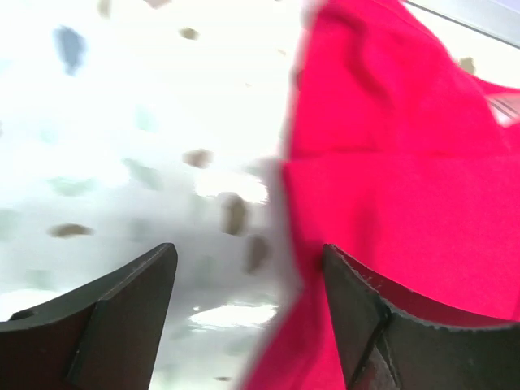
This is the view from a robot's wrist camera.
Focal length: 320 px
Query: Is the red cloth at pixel (401, 168) right of the gripper or left of it? Format: JSON
Result: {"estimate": "right"}
Query: What is the projected distance from the fingertips to the red cloth at pixel (401, 168) along the approach direction in m? A rough figure will do. Format: JSON
Result: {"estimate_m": 0.05}
